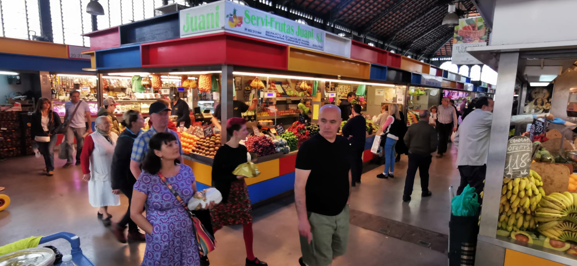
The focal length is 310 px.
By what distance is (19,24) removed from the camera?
13.2 m

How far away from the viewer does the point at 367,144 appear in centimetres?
869

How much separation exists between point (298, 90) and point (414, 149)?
443 cm

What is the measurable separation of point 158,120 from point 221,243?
184 centimetres

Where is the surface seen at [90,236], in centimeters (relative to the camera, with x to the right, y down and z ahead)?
(-274, 144, 444)

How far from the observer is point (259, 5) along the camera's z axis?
16.3 metres

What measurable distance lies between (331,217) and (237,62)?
9.75ft

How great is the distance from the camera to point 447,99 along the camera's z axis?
1012 centimetres

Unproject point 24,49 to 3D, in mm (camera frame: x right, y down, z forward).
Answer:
(-7791, -2486, 9562)

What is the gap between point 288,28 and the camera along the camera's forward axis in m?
5.70

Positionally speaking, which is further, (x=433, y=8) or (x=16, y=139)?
(x=433, y=8)

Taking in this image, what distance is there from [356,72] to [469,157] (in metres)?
3.79

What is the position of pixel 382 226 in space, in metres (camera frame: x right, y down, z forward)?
(1.50, 1.48, 4.87)

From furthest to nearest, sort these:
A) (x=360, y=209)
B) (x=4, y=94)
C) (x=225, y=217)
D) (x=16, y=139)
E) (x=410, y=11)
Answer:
(x=410, y=11) → (x=4, y=94) → (x=16, y=139) → (x=360, y=209) → (x=225, y=217)

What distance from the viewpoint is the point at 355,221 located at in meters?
5.06

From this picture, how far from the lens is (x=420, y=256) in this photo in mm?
3982

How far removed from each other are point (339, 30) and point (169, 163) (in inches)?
836

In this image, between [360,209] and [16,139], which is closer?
[360,209]

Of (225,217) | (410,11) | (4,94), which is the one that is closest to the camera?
(225,217)

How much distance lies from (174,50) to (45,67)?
280 inches

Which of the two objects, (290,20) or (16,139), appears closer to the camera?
(290,20)

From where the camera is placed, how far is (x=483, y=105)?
16.4ft

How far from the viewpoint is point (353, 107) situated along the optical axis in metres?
6.75
